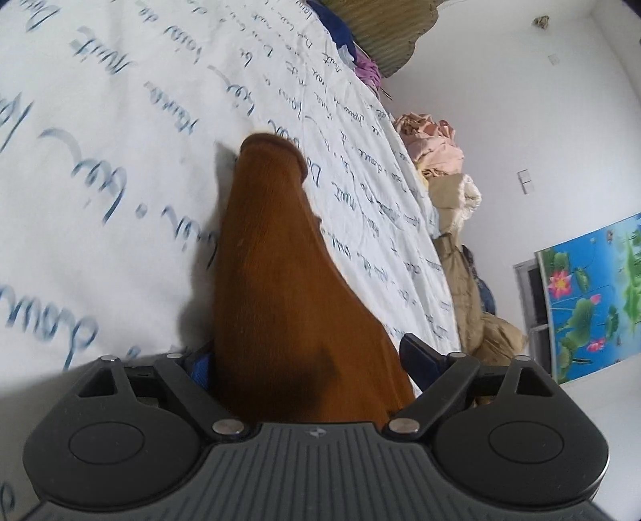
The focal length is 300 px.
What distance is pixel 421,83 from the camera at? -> 187.2 cm
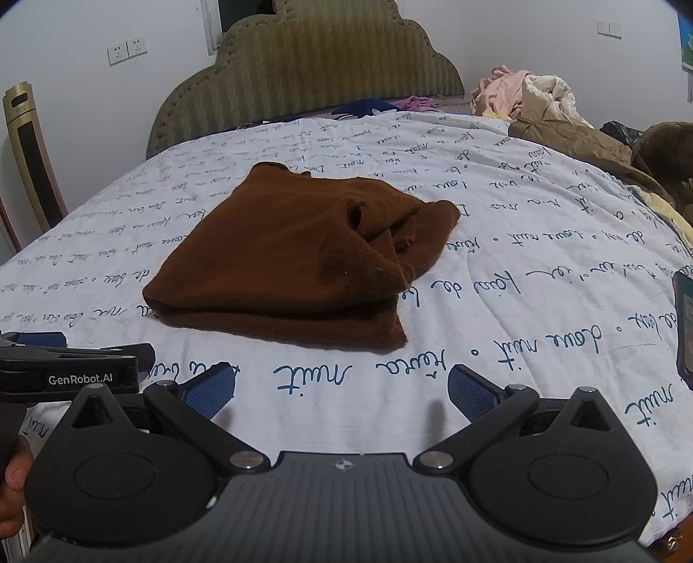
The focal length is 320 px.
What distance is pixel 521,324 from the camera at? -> 19.6 cm
